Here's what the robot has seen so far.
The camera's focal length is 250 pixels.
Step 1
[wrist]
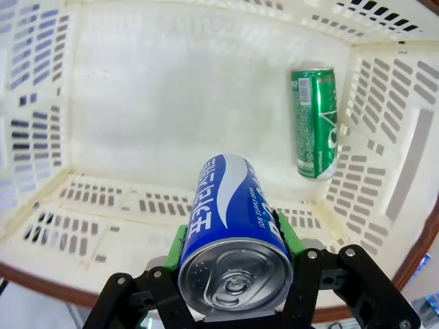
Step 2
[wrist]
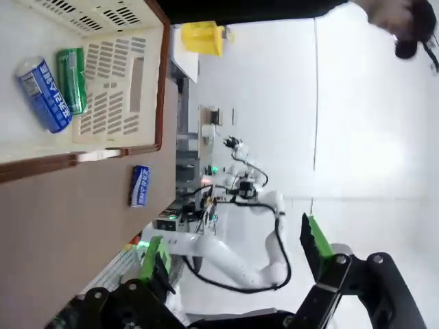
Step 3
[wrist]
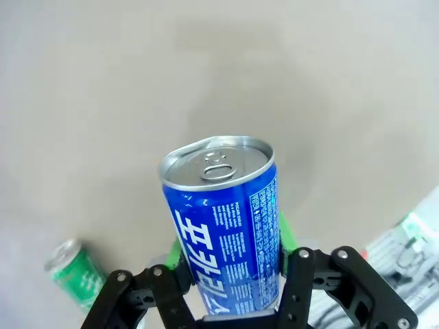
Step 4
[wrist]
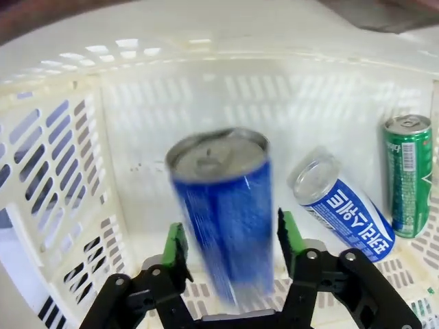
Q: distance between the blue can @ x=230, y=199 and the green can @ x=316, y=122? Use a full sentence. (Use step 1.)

Measured point to point, the blue can @ x=230, y=199 and the green can @ x=316, y=122 are 17.8 cm apart.

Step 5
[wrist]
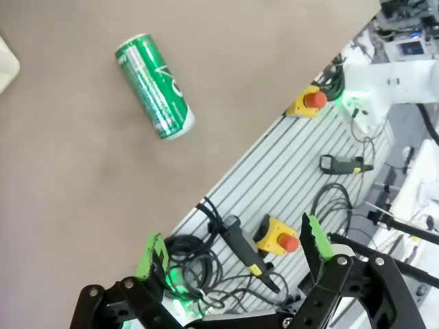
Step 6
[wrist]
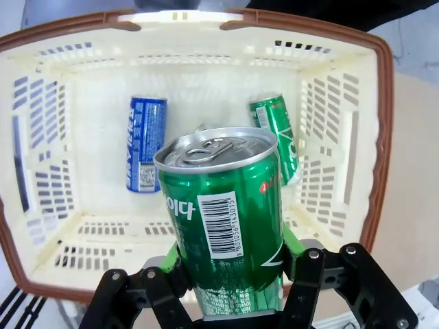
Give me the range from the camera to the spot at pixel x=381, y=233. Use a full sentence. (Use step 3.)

The camera is separated from the spot at pixel x=381, y=233 by 26.8 cm.

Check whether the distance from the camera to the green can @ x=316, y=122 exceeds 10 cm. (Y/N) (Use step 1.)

Y

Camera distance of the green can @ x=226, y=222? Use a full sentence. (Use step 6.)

The picture puts the green can @ x=226, y=222 at a depth of 9.8 cm.

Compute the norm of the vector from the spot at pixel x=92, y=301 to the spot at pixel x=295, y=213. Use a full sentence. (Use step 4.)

The segment joining the spot at pixel x=92, y=301 and the spot at pixel x=295, y=213 has a length of 21.8 cm.

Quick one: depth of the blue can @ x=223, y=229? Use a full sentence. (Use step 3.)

The blue can @ x=223, y=229 sits 9.7 cm from the camera.

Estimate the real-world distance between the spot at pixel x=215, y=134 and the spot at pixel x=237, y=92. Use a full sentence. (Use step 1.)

As the crow flies, the spot at pixel x=215, y=134 to the spot at pixel x=237, y=92 is 5.9 cm.

